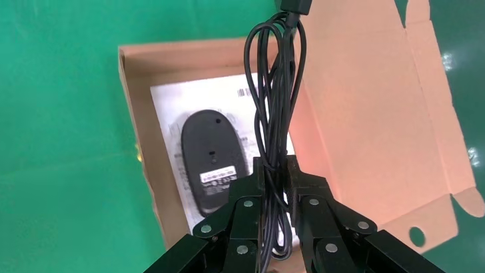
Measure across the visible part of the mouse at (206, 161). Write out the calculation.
Actual span ≈ 6.5 cm
Endpoints: (185, 169), (242, 150)
Apparent span = √((242 - 185)² + (169 - 150)²) = 60 px
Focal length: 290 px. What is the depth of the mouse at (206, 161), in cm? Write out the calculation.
Distance from the camera = focal length × actual span / apparent span = 290 × 6.5 / 60 = 31.4 cm
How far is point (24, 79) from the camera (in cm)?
26.5
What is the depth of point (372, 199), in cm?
35.4
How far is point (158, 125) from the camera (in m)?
0.303
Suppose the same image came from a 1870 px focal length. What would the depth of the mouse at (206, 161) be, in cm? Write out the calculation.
Distance from the camera = focal length × actual span / apparent span = 1870 × 6.5 / 60 = 202.6 cm
